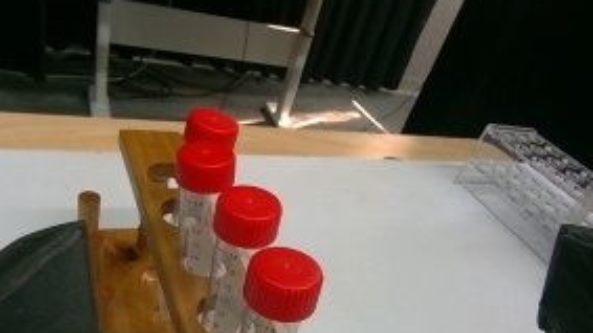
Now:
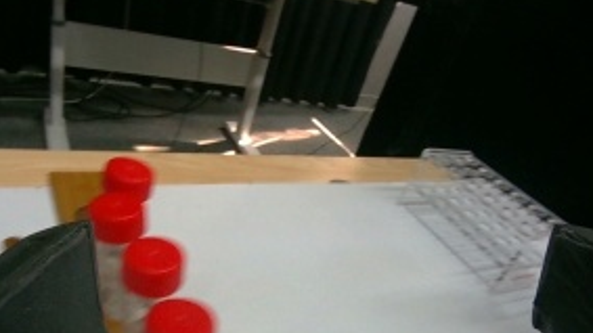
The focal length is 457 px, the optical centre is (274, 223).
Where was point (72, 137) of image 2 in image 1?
[115, 114]
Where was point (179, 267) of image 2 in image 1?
[276, 216]
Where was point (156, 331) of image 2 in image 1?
[259, 279]
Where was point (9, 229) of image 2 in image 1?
[76, 189]
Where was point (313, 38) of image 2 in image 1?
[357, 18]
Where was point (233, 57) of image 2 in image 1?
[277, 36]
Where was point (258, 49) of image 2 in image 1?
[301, 28]
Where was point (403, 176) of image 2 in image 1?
[458, 156]
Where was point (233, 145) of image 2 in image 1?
[273, 126]
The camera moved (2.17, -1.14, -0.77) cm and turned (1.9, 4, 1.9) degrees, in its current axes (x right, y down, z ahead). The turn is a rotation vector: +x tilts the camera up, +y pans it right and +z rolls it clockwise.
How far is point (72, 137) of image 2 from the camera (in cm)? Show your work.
In image 1: (115, 114)
Lens distortion: small
Corrected for the turn = (115, 114) rotated by (-1.9, -4, -1.9) degrees = (76, 133)
Shift in x = 76 − 72 = 4 px, too small to triangulate
Depth by eye ≈ 164.9 cm
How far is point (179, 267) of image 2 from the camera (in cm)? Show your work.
In image 1: (276, 216)
Lens distortion: small
Corrected for the turn = (276, 216) rotated by (-1.9, -4, -1.9) degrees = (244, 232)
Shift in x = 244 − 179 = 65 px
Pixels from centre = 244 − 274 = -30 px
Depth = (focal length × move right − pixels from centre × move ahead) / shift = (457 × 2.17 − (-30) × (-0.77)) / 65 = (991.69 − 23.1) / 65 = 968.59 / 65 = 14.9 cm
